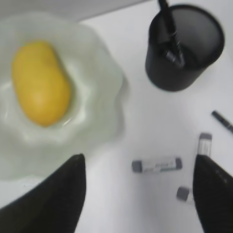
[request] How far left or right should I steer the arm to line up with the small grey-and-white rectangular eraser at (157, 165)?
A: left 27 millimetres
B: right 27 millimetres
[reply] B
[request] After a 80 millimetres push forward along its pointing axis, is the end effector still shy of the small grey-and-white rectangular eraser at (157, 165)?
A: No
B: Yes
[reply] B
